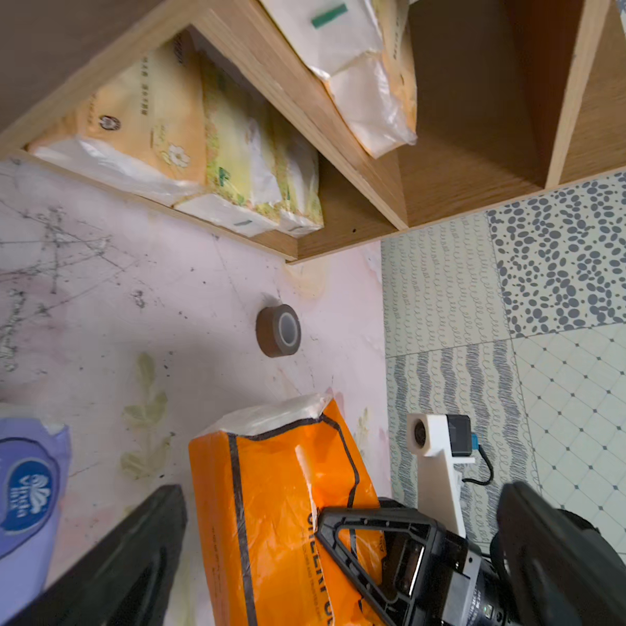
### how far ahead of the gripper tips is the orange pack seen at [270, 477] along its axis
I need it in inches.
Something like 3.0 inches.

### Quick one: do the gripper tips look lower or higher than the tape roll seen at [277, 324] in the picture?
In the picture, the gripper tips appear lower than the tape roll seen at [277, 324].

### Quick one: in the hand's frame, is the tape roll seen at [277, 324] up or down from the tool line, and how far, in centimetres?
The gripper should go 10.9 centimetres down.

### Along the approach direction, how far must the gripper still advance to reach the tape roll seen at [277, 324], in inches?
11.1 inches more.

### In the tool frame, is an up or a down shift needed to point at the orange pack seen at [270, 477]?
The gripper should go down.

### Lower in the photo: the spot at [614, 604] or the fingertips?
The spot at [614, 604] is lower in the photo.

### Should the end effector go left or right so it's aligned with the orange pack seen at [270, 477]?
My answer: left.

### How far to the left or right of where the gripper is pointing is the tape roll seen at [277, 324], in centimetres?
Looks like 7.3 centimetres to the left.

